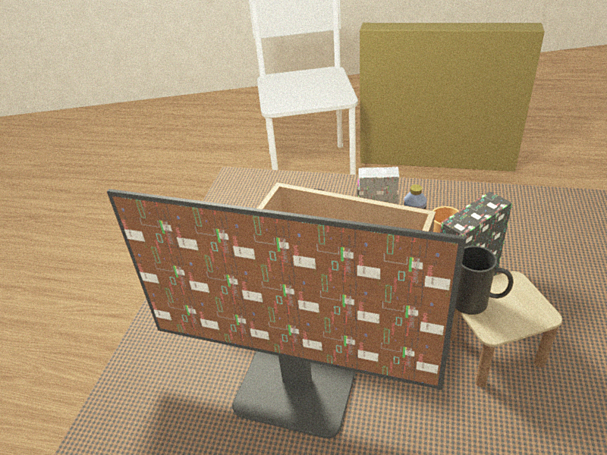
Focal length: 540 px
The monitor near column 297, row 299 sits 91.1 cm from the camera.
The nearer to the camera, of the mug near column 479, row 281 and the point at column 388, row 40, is the mug near column 479, row 281.
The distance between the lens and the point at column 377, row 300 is 85.5 cm.
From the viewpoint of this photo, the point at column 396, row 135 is 272.9 cm away.
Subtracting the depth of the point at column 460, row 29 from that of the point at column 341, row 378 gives -124.2 cm.
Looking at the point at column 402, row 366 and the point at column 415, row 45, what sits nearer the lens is the point at column 402, row 366.
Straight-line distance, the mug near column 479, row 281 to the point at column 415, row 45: 171.0 cm.
